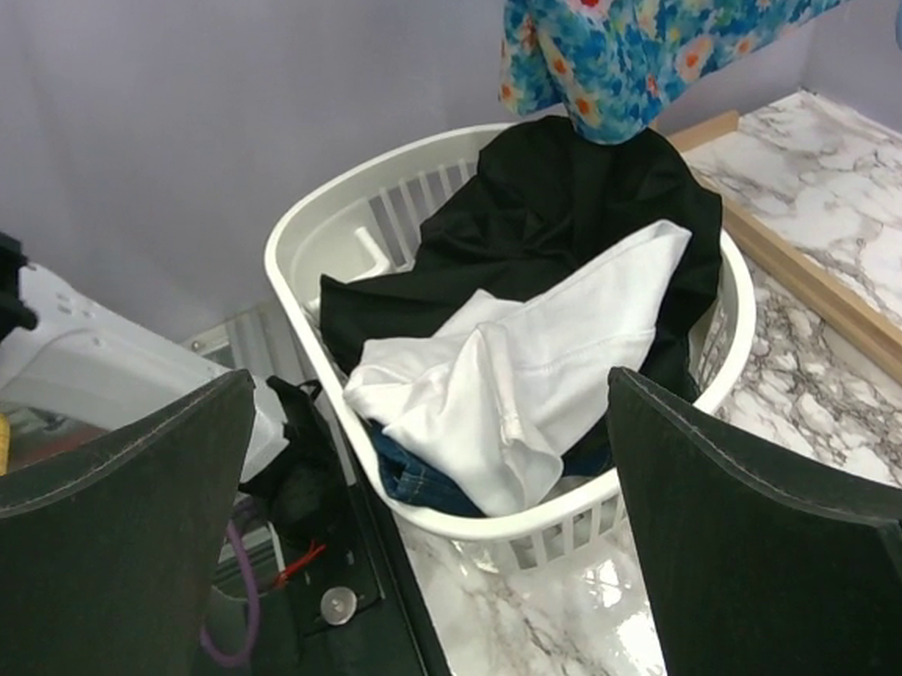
> If this image were projected onto a see-through screen, is the floral garment at 613,30 on the left or right for viewers behind the screen?
left
> Which side edge of the frame is the floral garment at 613,30 farthest from: right or left?
left
